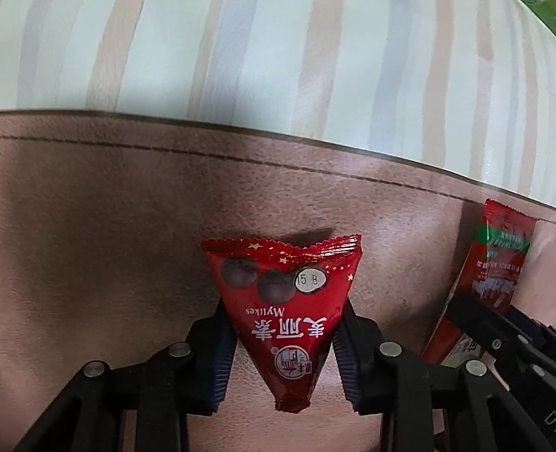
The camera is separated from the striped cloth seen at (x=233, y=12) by 9.1 cm.
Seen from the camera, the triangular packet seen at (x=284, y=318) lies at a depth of 8.9 cm.
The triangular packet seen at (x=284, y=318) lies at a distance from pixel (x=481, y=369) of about 6.3 cm.
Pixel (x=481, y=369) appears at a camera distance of 6.1 cm.
